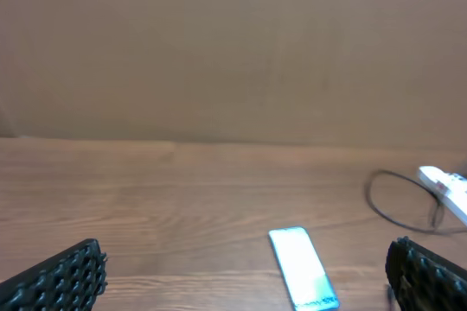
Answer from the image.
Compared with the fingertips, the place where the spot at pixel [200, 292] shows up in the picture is lower.
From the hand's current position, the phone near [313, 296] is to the right.
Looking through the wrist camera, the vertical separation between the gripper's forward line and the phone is 33.4 centimeters down.
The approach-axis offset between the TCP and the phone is 23.7 centimeters.
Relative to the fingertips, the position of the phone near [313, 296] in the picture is lower.
